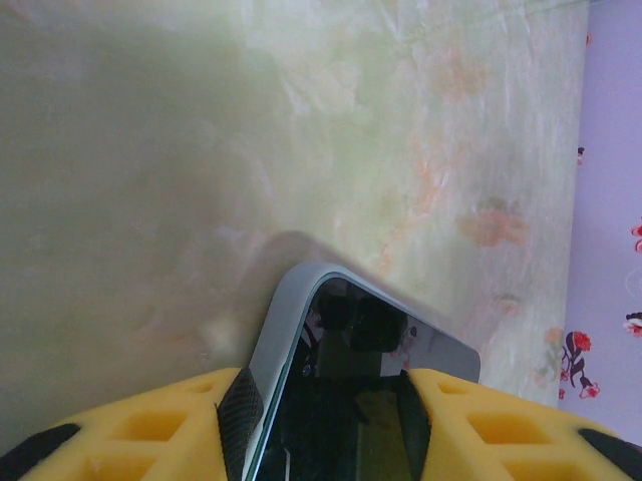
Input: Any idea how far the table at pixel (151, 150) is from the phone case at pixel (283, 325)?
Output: 2.1 in
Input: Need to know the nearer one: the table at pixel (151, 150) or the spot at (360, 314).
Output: the table at pixel (151, 150)
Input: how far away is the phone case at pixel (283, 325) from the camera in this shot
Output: 4.0 in
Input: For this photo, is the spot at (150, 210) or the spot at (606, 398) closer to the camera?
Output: the spot at (150, 210)
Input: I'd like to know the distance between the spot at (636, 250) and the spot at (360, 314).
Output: 24.7 in
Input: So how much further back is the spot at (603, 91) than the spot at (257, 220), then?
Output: 19.0 in
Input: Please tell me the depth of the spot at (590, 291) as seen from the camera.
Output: 23.6 in
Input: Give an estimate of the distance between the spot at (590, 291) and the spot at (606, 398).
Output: 6.4 in
